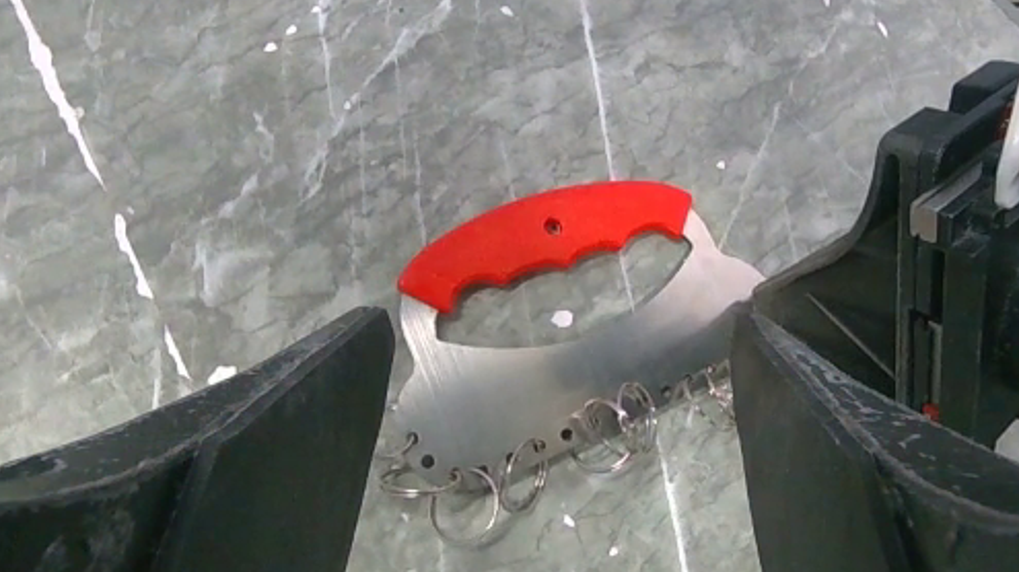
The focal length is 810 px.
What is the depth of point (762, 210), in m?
0.330
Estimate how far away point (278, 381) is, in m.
0.105
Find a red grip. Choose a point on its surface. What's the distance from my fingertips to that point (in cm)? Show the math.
Where the fingertips would meet: pixel (597, 337), depth ≈ 14.9 cm
Red grip: pixel (554, 229), depth ≈ 29.8 cm
Forward = object depth - fingertip depth = 29.8 - 14.9 = 14.9 cm
Right of the fingertips ≈ -1.5 cm
Down from the fingertips ≈ -2.1 cm
Distance = √(forward² + right² + down²) = √(14.9² + (-1.5)² + (-2.1)²) = 15.1 cm
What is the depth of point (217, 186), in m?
0.268
